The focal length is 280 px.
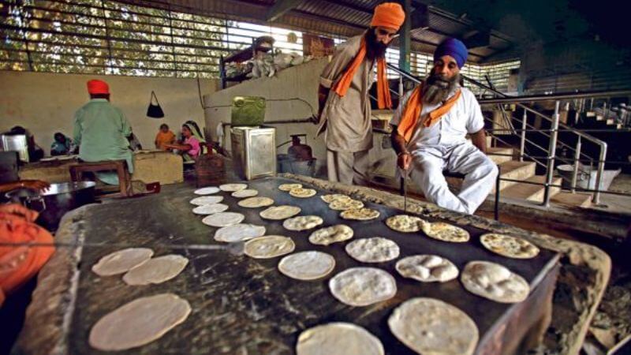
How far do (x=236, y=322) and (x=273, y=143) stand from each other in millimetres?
2603

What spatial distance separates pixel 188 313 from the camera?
85 centimetres

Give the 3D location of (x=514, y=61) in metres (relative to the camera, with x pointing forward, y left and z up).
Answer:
(14.21, -10.18, 5.95)

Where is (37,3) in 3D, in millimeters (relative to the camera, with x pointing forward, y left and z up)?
(6836, 6838, 4277)

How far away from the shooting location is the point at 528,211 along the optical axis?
257 cm

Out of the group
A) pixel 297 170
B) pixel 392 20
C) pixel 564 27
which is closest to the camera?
pixel 392 20

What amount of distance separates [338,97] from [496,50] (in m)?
14.9

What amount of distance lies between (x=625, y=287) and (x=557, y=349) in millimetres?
862

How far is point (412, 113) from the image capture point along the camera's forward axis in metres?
2.53

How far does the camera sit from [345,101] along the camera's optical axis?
2830 millimetres

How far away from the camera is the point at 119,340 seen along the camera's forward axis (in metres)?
0.76

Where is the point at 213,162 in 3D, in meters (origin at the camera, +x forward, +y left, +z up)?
(3.72, 1.37, 0.20)

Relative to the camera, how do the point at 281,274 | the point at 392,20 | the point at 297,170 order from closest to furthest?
the point at 281,274 → the point at 392,20 → the point at 297,170

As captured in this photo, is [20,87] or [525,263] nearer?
[525,263]

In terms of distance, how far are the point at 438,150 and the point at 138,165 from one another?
486 cm

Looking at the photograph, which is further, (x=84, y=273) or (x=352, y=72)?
(x=352, y=72)

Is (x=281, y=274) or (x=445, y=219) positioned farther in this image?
(x=445, y=219)

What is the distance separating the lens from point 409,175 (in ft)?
8.36

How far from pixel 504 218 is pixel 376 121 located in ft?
6.43

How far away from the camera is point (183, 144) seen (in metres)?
6.44

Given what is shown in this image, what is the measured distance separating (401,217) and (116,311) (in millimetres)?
1315

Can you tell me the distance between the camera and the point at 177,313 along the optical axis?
0.85m

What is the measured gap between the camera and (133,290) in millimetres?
983
